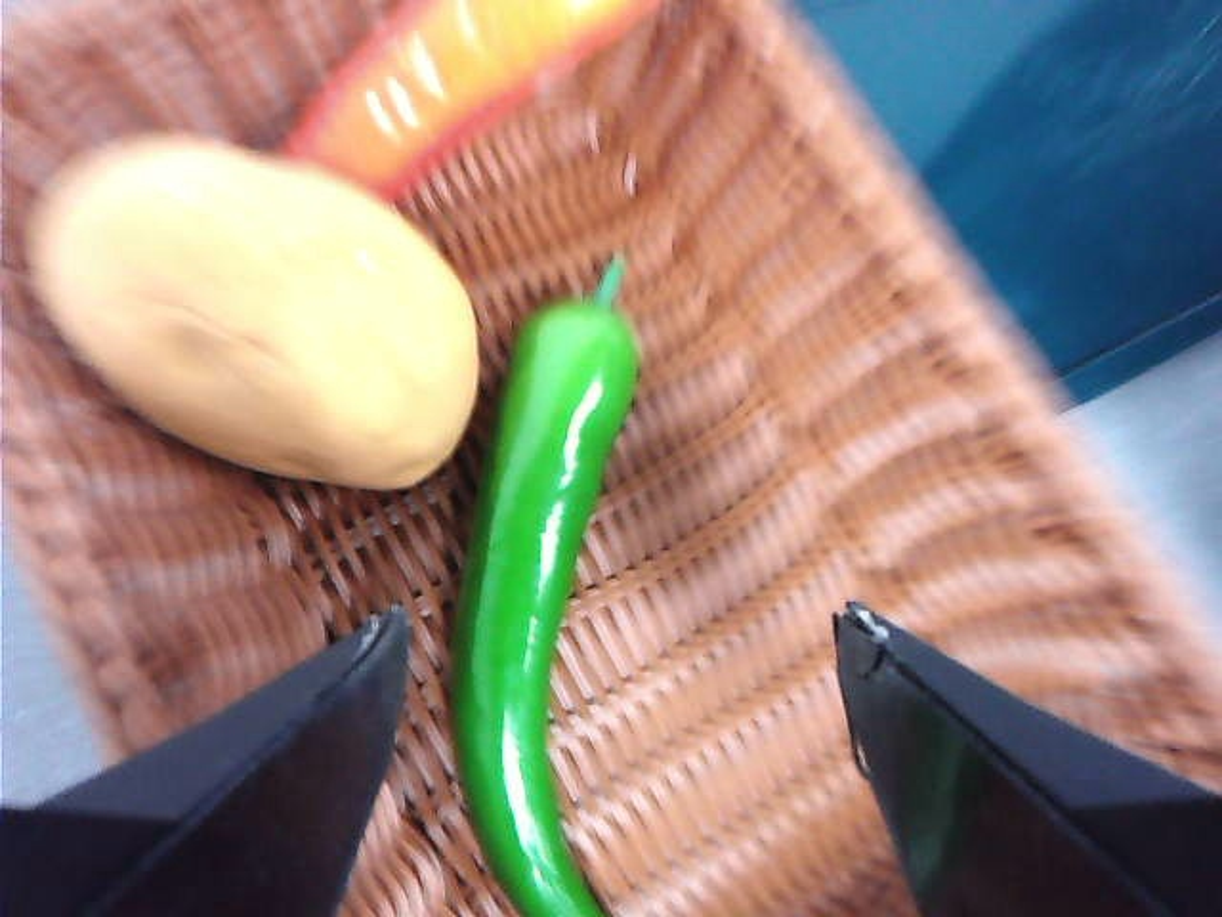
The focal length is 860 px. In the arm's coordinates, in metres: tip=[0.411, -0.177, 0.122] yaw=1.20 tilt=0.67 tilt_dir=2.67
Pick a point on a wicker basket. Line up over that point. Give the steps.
Wicker basket: at (802, 480)
Going straight down, the gripper lands at: (596, 676)
Error right in the picture ≈ 0.058 m
Error up in the picture ≈ 0.054 m
Picture right, in the arm's axes = (cos(yaw), sin(yaw)) = (cos(1.20), sin(1.20)) = (0.362, 0.932)
Picture up, in the arm's axes = (-sin(yaw), cos(yaw)) = (-0.932, 0.362)
Move = error right · picture right + error up · picture up = 0.058 · (0.362, 0.932) + 0.054 · (-0.932, 0.362) = (-0.029, 0.074) m
New position = tip + move = (0.411, -0.177) + (-0.029, 0.074) = (0.382, -0.103) m
Distance to move = √((-0.029)² + 0.074²) = 0.079 m
Lined up to begin with (within 0.02 m)? 0.079 ≥ 0.02, so no
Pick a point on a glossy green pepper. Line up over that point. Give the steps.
Glossy green pepper: at (537, 575)
Going straight down, the gripper lands at: (596, 676)
Error right in the picture ≈ -0.015 m
Error up in the picture ≈ 0.022 m
Picture right, in the arm's axes = (cos(yaw), sin(yaw)) = (cos(1.20), sin(1.20)) = (0.362, 0.932)
Picture up, in the arm's axes = (-sin(yaw), cos(yaw)) = (-0.932, 0.362)
Move = error right · picture right + error up · picture up = -0.015 · (0.362, 0.932) + 0.022 · (-0.932, 0.362) = (-0.026, -0.006) m
New position = tip + move = (0.411, -0.177) + (-0.026, -0.006) = (0.385, -0.183) m
Distance to move = √((-0.026)² + (-0.006)²) = 0.027 m
Lined up to begin with (within 0.02 m)? 0.027 ≥ 0.02, so no
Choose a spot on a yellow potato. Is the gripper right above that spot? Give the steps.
Yellow potato: at (251, 316)
Going straight down, the gripper lands at: (596, 676)
Error right in the picture ≈ -0.074 m
Error up in the picture ≈ 0.068 m
Picture right, in the arm's axes = (cos(yaw), sin(yaw)) = (cos(1.20), sin(1.20)) = (0.362, 0.932)
Picture up, in the arm's axes = (-sin(yaw), cos(yaw)) = (-0.932, 0.362)
Move = error right · picture right + error up · picture up = -0.074 · (0.362, 0.932) + 0.068 · (-0.932, 0.362) = (-0.090, -0.044) m
New position = tip + move = (0.411, -0.177) + (-0.090, -0.044) = (0.321, -0.221) m
Distance to move = √((-0.090)² + (-0.044)²) = 0.100 m
Lined up (within 0.02 m)? 0.100 ≥ 0.02, so no
